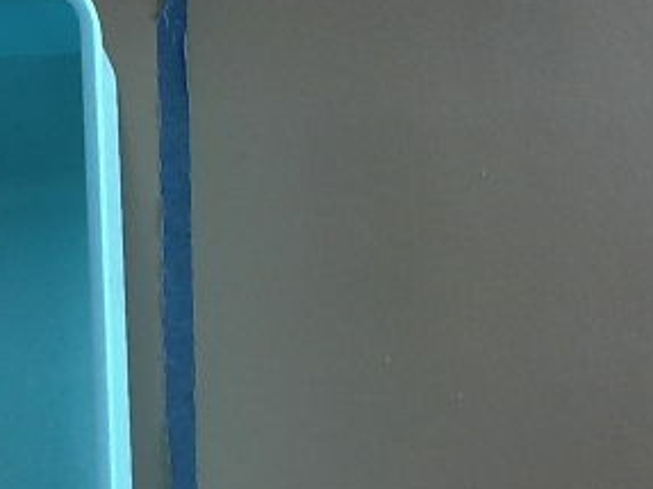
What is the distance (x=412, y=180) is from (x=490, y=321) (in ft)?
0.17

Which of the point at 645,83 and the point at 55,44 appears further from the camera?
the point at 645,83

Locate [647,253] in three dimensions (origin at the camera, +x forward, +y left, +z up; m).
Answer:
(0.355, -0.107, -0.003)

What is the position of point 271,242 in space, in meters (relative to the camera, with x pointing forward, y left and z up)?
(0.346, 0.018, 0.001)

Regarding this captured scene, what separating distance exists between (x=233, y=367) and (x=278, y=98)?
0.09m

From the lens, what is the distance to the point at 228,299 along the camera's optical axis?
1.140 feet

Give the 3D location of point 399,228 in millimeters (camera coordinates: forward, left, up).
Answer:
(349, -24, 5)

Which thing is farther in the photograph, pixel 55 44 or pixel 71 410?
pixel 71 410

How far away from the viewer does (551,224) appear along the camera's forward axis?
1.155 ft

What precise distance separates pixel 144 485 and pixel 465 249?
0.427ft

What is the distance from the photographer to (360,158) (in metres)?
0.34

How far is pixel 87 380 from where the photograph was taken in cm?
34.5

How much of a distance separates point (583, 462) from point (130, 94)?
193mm

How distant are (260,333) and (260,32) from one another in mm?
98

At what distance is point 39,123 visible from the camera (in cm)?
33.5

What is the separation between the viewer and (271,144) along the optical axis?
0.34 m

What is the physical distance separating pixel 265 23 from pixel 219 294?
3.54 inches

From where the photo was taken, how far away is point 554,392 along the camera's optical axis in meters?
0.36

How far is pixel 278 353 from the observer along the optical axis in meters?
0.35

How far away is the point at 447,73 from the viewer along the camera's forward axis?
1.130 feet

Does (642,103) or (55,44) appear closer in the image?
(55,44)
